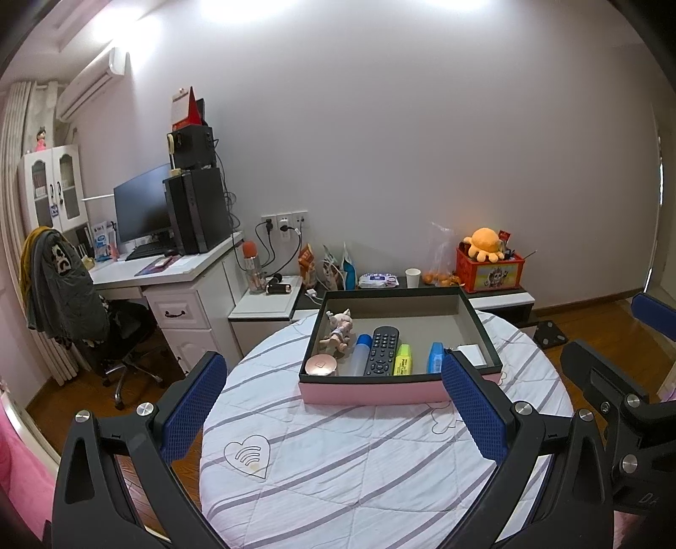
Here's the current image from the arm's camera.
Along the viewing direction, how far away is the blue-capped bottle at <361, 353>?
39.5 cm

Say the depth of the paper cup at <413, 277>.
119.6 cm

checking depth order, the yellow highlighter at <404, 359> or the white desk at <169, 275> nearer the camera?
the yellow highlighter

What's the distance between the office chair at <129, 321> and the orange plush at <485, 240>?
187.5 cm

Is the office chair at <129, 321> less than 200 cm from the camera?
yes

